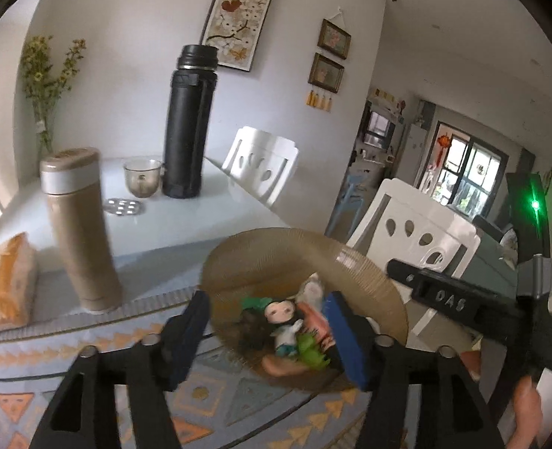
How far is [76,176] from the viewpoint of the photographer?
14.6cm

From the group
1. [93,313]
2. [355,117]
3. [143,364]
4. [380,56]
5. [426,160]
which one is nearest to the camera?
[143,364]

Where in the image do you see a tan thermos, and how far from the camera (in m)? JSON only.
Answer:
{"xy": [82, 229], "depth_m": 0.172}

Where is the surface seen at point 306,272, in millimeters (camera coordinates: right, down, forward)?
(52, 81, 384)

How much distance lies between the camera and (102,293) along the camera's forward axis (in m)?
0.212

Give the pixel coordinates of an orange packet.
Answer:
(0, 281)

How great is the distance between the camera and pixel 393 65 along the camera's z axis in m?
3.180

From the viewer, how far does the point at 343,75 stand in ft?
3.936

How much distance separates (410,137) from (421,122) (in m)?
0.606

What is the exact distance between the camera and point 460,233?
1.592 feet

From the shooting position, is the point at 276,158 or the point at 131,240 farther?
the point at 276,158

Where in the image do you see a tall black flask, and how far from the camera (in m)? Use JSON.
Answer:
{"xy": [190, 124], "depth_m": 0.456}

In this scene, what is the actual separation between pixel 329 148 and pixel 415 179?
14.194 feet

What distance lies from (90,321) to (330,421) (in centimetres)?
31.3

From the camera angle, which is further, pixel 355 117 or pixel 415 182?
pixel 415 182

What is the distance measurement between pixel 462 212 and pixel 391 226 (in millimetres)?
5618

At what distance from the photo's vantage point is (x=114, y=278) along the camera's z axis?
0.230 m

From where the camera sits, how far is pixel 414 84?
3606 mm

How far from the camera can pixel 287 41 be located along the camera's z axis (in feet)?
2.906

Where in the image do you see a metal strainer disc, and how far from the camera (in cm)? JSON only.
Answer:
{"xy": [125, 207], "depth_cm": 44.7}

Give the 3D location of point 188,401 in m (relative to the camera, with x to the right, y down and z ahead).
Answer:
(-0.086, 0.177, 0.168)

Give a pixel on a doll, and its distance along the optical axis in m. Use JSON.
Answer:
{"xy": [285, 315], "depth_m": 0.240}

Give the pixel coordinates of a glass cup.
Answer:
[142,177]
